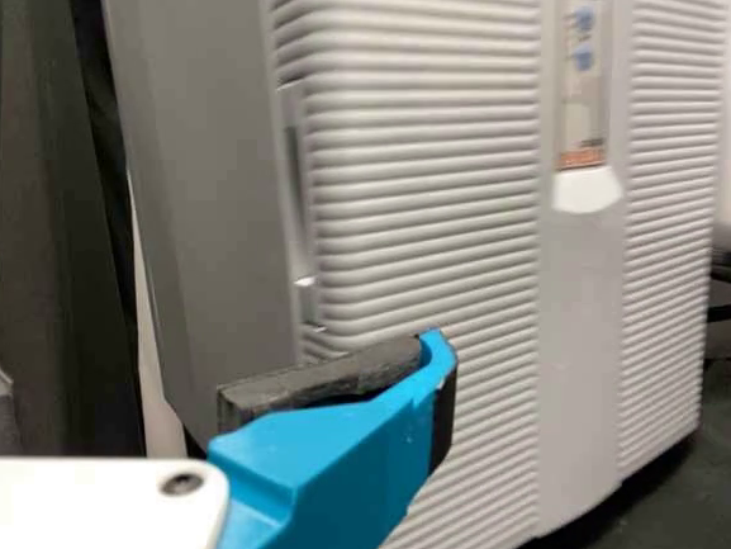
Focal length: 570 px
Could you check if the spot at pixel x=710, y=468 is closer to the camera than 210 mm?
no
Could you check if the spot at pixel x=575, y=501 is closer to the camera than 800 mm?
yes
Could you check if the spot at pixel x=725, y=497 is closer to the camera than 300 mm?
no
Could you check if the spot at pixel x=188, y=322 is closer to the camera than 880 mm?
yes
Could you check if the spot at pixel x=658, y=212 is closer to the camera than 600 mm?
yes
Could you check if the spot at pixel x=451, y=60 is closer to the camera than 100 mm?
no
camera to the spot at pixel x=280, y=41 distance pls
about 238 mm
